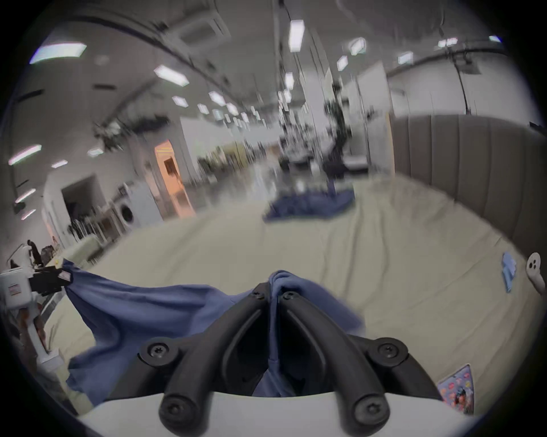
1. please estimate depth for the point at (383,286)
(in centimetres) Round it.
The z-distance from the camera to the point at (383,286) is 23 cm.
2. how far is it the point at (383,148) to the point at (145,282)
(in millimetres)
The Euclidean distance from the point at (383,148) to the point at (145,282) measures 3252 mm.
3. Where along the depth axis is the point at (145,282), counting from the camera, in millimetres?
Measured from the camera, the point at (145,282) is 382 mm away.
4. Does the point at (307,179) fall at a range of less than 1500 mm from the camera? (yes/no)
No.
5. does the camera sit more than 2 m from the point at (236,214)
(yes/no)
No.
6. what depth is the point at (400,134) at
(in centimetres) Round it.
In camera coordinates, the point at (400,134) has a depth of 62 cm.
